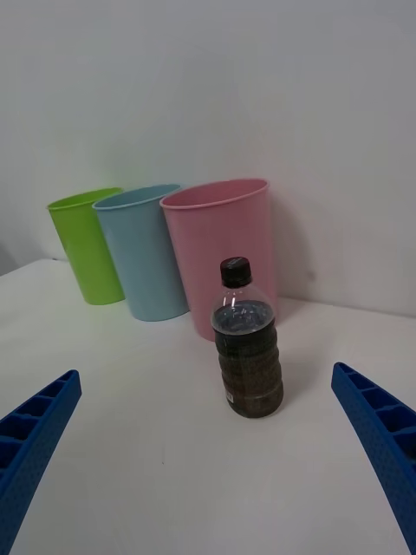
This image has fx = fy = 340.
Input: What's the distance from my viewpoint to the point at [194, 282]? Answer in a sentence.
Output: It's about 51.1 centimetres away.
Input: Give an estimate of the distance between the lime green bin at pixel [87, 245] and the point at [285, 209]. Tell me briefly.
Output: About 39.3 centimetres, straight-line.
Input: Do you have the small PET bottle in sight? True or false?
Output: True.
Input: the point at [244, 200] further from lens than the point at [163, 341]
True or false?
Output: False.
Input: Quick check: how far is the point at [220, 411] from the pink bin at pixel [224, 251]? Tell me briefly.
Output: About 20.6 centimetres, straight-line.
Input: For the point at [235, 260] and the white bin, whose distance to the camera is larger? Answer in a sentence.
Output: The camera can't see the white bin from here.
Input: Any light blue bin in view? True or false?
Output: True.
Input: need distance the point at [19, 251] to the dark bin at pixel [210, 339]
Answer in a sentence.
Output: This image doesn't seem to have a dark bin in it.
